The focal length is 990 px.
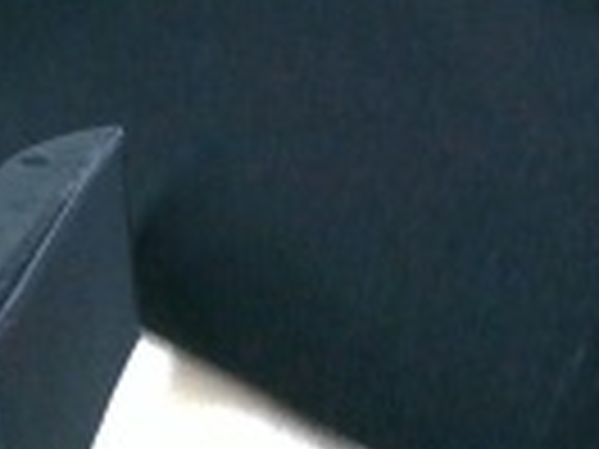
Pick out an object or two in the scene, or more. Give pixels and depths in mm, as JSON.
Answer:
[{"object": "cloth", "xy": [492, 29], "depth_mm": 134}]

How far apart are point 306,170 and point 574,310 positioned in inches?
1.47

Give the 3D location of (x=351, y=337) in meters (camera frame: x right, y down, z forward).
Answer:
(0.006, 0.013, 0.116)

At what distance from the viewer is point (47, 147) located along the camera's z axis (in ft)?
0.32

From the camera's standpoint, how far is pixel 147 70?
0.14 meters

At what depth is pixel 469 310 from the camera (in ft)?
0.38

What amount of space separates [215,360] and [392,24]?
0.170 feet

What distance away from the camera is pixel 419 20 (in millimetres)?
136

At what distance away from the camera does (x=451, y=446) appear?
4.30 inches

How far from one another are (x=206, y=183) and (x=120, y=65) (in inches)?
0.95

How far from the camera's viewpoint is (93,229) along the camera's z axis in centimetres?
9.2

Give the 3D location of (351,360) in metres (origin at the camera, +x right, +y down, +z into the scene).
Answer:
(0.006, 0.015, 0.116)

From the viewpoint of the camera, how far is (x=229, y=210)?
0.12 metres

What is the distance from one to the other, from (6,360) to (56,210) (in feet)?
0.06

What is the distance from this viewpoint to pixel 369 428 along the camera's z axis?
0.368 ft
